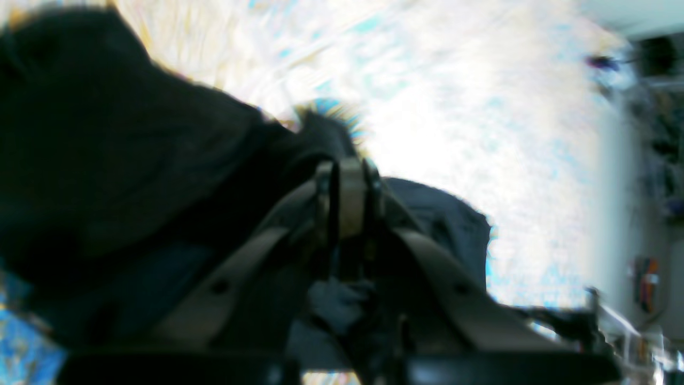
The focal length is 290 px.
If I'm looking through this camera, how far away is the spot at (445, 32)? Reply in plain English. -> The z-distance from the camera to the spot at (445, 32) is 39.8 cm.
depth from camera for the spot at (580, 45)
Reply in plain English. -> The spot at (580, 45) is at a depth of 68.6 cm.
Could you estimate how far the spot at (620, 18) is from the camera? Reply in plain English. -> The depth of the spot at (620, 18) is 73.4 cm.
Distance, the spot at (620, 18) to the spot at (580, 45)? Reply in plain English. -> A straight line from the spot at (620, 18) to the spot at (580, 45) would be 18.5 cm long.
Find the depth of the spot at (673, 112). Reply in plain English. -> By my estimate, the spot at (673, 112) is 104.7 cm from the camera.
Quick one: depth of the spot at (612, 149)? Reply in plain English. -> Along the camera's viewing axis, the spot at (612, 149) is 76.3 cm out.
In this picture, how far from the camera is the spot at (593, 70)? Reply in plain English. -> The distance between the lens and the spot at (593, 70) is 72.5 cm.
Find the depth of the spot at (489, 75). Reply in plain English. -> From where the picture was taken, the spot at (489, 75) is about 45.7 cm away.
